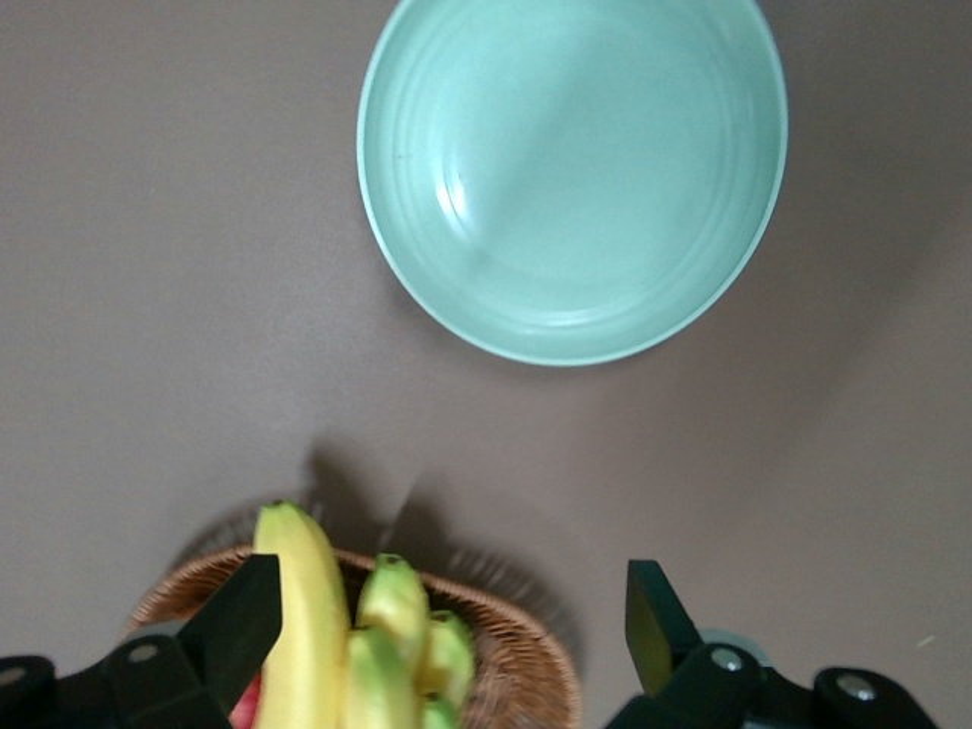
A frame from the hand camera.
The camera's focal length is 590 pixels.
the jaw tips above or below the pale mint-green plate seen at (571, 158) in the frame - below
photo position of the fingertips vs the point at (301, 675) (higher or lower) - higher
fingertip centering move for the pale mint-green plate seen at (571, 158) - right: 5.0 centimeters, up: 15.6 centimeters
